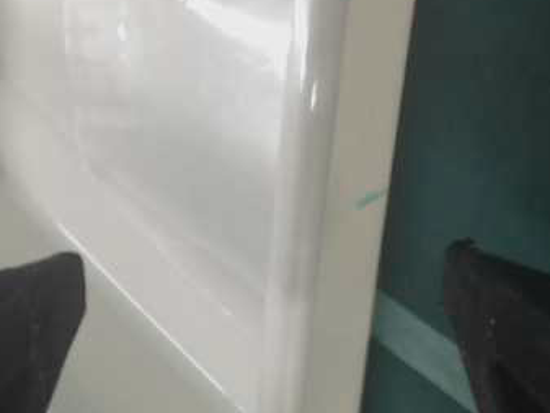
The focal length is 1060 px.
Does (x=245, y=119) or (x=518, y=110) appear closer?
(x=518, y=110)

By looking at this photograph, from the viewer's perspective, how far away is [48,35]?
1.148 ft

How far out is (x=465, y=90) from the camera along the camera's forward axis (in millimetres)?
189

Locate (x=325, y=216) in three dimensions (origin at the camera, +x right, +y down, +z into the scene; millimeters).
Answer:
(9, 2, 181)

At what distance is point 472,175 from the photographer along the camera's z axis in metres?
0.192

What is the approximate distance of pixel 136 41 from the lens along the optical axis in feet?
0.971

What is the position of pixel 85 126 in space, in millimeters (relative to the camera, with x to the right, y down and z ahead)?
(-60, -25, 336)

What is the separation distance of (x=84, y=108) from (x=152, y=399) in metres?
0.097

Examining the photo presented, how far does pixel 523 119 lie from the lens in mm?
179

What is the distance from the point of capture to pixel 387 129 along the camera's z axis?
0.658 feet

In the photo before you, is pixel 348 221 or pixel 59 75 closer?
pixel 348 221

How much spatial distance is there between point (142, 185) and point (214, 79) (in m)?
0.057

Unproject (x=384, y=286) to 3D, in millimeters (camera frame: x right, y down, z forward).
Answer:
(22, 16, 219)

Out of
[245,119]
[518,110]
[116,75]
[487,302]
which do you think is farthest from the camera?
[116,75]

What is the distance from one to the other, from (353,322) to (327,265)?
2.3 cm

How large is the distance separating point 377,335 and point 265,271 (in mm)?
44

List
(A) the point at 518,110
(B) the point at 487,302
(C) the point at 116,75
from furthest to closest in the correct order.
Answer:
(C) the point at 116,75 → (A) the point at 518,110 → (B) the point at 487,302

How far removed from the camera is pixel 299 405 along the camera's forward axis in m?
0.193

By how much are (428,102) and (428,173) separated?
0.53 inches

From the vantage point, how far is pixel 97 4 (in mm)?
314

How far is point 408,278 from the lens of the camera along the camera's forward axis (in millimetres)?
212

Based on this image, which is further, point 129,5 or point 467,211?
point 129,5

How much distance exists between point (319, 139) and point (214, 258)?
4.53 inches
